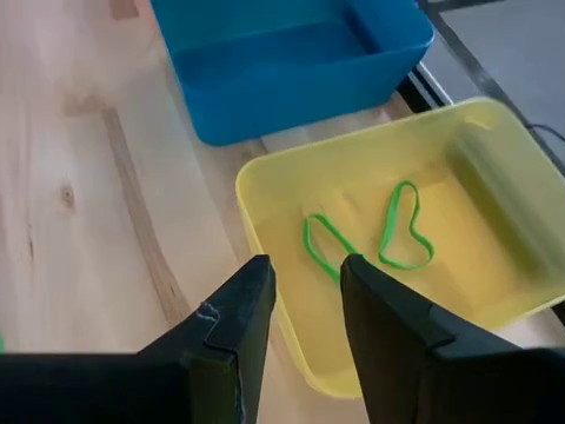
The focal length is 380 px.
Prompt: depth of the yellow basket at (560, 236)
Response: 0.232 meters

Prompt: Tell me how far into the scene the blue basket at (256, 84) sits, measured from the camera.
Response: 0.236 meters

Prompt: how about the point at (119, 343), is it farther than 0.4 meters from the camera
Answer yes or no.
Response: No

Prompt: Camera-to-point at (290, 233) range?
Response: 0.261 meters

